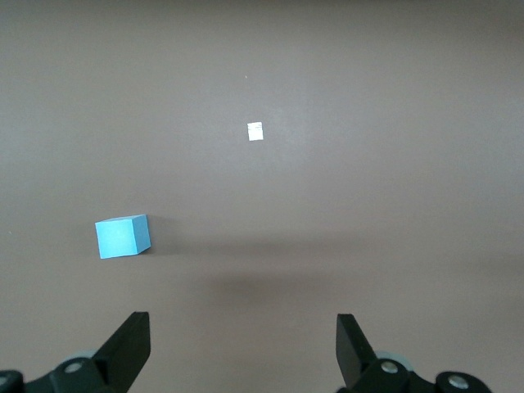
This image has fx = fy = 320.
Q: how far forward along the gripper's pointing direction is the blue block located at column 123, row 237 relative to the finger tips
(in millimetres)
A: Approximately 335 millimetres.
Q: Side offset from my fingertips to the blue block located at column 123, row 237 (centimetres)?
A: 21.4 centimetres left to line up with the blue block located at column 123, row 237.
